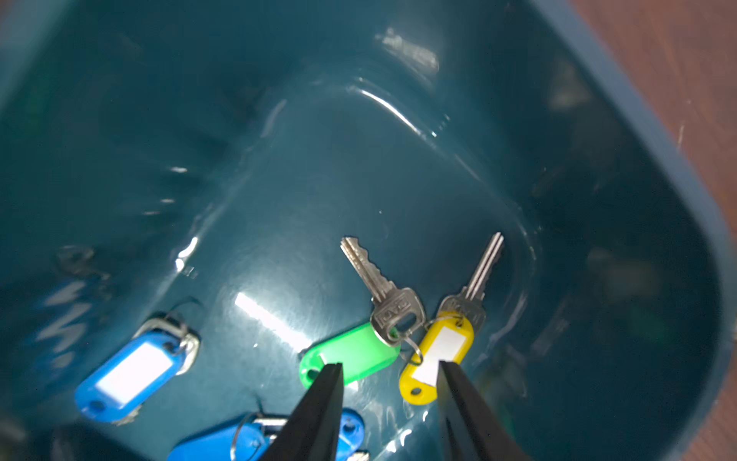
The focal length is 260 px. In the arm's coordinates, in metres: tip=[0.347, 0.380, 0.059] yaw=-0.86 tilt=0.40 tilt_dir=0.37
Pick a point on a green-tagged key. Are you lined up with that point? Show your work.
Green-tagged key: at (364, 356)
Spot straight below the gripper: (383, 338)
Error right in the picture ≈ -0.009 m
Error up in the picture ≈ -0.007 m
Picture right, in the arm's axes = (cos(yaw), sin(yaw)) = (cos(-0.86), sin(-0.86)) = (0.652, -0.758)
Picture up, in the arm's axes = (-sin(yaw), cos(yaw)) = (0.758, 0.652)
Move = error right × picture right + error up × picture up = -0.009 × (0.652, -0.758) + (-0.007) × (0.758, 0.652) = (-0.011, 0.002) m
Target = tip + move = (0.347, 0.380) + (-0.011, 0.002) = (0.336, 0.382) m
Length of the move = √((-0.011)² + 0.002²) = 0.011 m
Lined up (within 0.02 m)? 0.011 < 0.02, so yes
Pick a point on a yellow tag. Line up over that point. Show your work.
Yellow tag: at (446, 343)
Spot straight below the gripper: (383, 338)
Error right in the picture ≈ 0.031 m
Error up in the picture ≈ -0.002 m
Picture right, in the arm's axes = (cos(yaw), sin(yaw)) = (cos(-0.86), sin(-0.86)) = (0.652, -0.758)
Picture up, in the arm's axes = (-sin(yaw), cos(yaw)) = (0.758, 0.652)
Move = error right × picture right + error up × picture up = 0.031 × (0.652, -0.758) + (-0.002) × (0.758, 0.652) = (0.019, -0.025) m
Target = tip + move = (0.347, 0.380) + (0.019, -0.025) = (0.366, 0.355) m
Length of the move = √(0.019² + (-0.025)²) = 0.031 m
Lined up already (within 0.02 m)? 0.031 ≥ 0.02, so no
